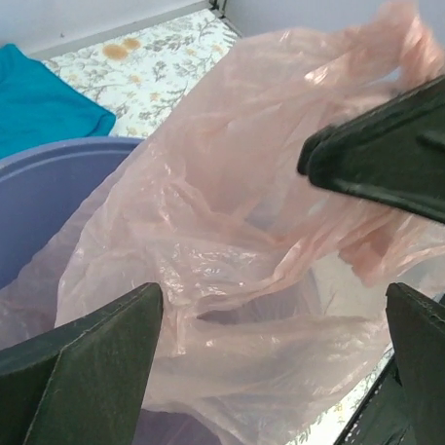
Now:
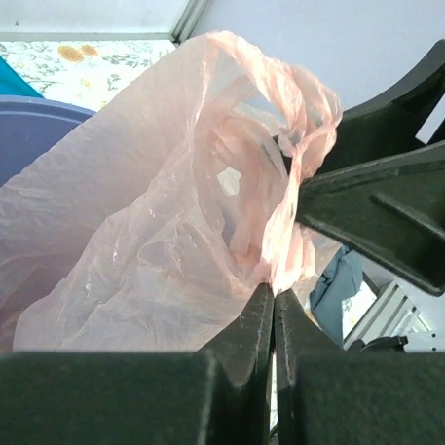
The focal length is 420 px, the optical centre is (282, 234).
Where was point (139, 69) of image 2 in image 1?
[182, 49]
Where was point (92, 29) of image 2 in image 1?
[131, 19]
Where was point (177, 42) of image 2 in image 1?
[216, 9]
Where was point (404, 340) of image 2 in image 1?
out of view
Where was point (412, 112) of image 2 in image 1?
moved
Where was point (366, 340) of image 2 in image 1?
out of view
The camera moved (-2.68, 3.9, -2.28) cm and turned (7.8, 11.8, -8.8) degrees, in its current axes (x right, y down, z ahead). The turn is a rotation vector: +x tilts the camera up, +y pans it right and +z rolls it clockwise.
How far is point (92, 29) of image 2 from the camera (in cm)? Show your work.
Match in image 1: (131, 19)
Lens distortion: small
Without the rotation = (131, 19) rotated by (-7.8, -11.8, 8.8) degrees = (71, 44)
Shift in x = 71 - 92 = -21 px
Pixels from centre = 71 - 282 = -211 px
Depth = (focal length * move right - pixels from centre * move ahead) / shift = (420 * (-2.68) - (-211) * (-2.28)) / (-21) = (-1125.6 - 481.08) / (-21) = -1606.68 / (-21) = 76.5 cm
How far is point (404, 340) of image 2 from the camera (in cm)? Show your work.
Match in image 1: out of view, so can't triangulate
Depth ~ 57.0 cm
